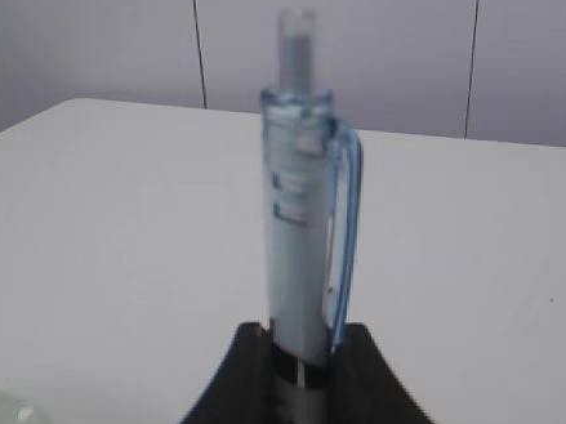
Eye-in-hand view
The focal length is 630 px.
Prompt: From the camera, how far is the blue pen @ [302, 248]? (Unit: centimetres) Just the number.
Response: 9.8

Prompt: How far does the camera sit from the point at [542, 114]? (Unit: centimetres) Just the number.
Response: 87.5

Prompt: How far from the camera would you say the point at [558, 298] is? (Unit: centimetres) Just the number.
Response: 49.5

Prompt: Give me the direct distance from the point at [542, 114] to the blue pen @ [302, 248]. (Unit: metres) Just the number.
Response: 0.868

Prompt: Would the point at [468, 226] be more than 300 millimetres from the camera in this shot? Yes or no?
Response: Yes.

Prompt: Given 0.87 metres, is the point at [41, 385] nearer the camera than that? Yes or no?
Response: Yes.

